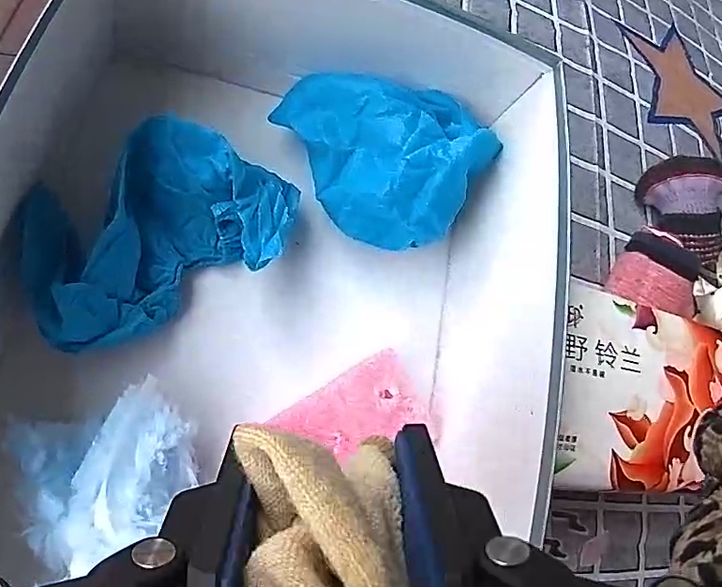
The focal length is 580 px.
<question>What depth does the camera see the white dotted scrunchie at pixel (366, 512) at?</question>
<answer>not in frame</answer>
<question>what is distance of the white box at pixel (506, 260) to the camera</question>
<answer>~238 millimeters</answer>
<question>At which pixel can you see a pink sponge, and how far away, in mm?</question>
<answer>(356, 400), 235 millimeters</answer>
